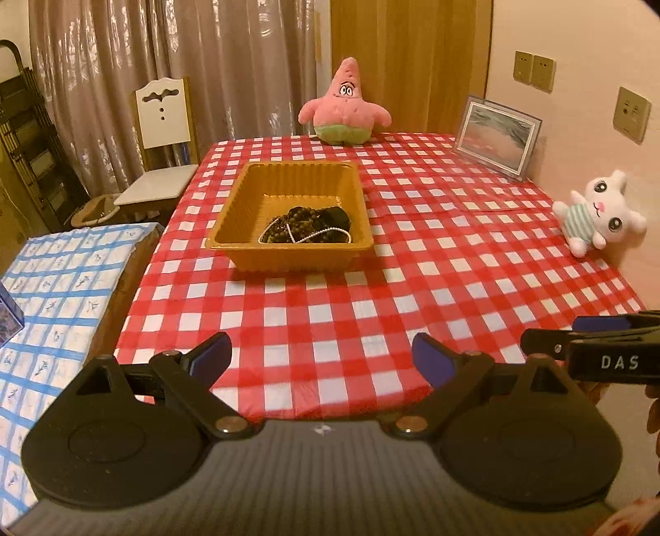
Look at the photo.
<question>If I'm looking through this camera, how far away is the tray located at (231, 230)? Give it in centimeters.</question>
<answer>43.0</answer>
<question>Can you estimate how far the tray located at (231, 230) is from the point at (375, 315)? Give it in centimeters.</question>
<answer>23.3</answer>
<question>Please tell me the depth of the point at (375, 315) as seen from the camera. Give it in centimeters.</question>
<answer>36.3</answer>
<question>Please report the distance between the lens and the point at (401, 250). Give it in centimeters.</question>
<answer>45.2</answer>
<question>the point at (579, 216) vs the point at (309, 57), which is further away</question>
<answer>point at (309, 57)</answer>
